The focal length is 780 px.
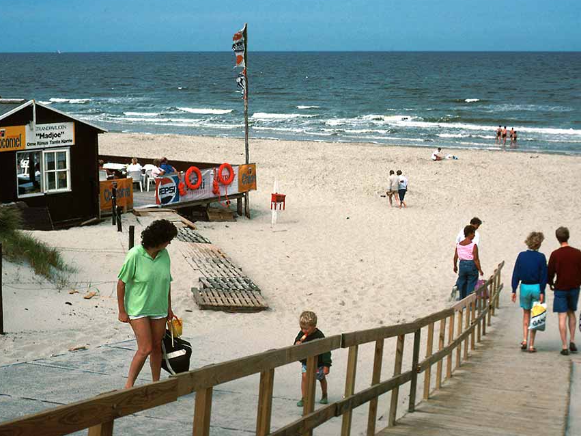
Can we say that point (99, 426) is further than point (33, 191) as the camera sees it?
No

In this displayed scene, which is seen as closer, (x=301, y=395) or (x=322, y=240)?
(x=301, y=395)

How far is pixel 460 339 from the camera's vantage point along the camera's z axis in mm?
7873

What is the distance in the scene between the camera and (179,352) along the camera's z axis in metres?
6.20

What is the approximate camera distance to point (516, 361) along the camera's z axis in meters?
8.49

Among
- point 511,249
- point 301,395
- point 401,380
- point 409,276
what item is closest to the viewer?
point 401,380

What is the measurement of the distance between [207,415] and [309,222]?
1819cm

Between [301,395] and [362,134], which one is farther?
[362,134]

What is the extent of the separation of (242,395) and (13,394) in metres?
1.72

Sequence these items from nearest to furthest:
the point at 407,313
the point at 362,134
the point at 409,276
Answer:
the point at 407,313 < the point at 409,276 < the point at 362,134

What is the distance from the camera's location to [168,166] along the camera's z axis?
21906mm

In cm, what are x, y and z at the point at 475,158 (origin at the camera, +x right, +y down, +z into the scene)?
(847, -273, 3570)

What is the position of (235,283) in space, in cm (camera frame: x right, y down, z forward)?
(-90, 107, 1284)

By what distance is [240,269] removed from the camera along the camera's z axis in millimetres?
14356

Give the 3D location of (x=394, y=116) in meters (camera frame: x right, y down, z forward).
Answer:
(7.96, -7.78, 59.87)

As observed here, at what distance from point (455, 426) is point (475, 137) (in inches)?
1659

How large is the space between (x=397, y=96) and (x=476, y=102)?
1012cm

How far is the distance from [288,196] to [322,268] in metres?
10.1

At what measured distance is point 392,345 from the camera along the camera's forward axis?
1017cm

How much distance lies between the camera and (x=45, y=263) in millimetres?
11468

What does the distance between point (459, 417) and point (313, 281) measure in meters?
8.51

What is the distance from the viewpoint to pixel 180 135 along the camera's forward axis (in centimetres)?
4512

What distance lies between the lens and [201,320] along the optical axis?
1077 centimetres
